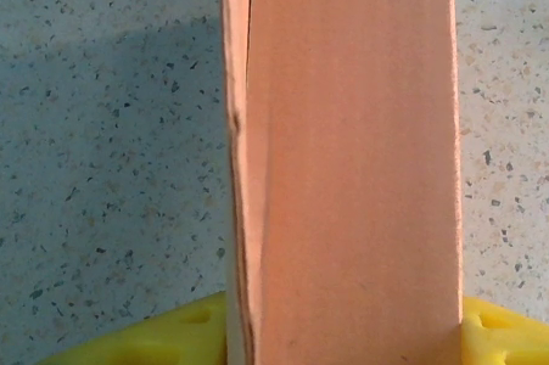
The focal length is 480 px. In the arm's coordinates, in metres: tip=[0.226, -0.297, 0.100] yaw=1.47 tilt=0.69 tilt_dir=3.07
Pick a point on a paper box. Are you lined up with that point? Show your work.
Paper box: at (345, 291)
Going straight down, the gripper lands at: (344, 324)
Error right in the picture ≈ 0.000 m
Error up in the picture ≈ 0.008 m
Picture right, in the arm's axes = (cos(yaw), sin(yaw)) = (cos(1.47), sin(1.47)) = (0.101, 0.995)
Picture up, in the arm's axes = (-sin(yaw), cos(yaw)) = (-0.995, 0.101)
Move = error right × picture right + error up × picture up = 0.000 × (0.101, 0.995) + 0.008 × (-0.995, 0.101) = (-0.008, 0.001) m
Goal = tip + move = (0.226, -0.297) + (-0.008, 0.001) = (0.218, -0.296) m
Distance to move = √((-0.008)² + 0.001²) = 0.008 m
Lined up (within 0.02 m)? 0.008 < 0.02, so yes
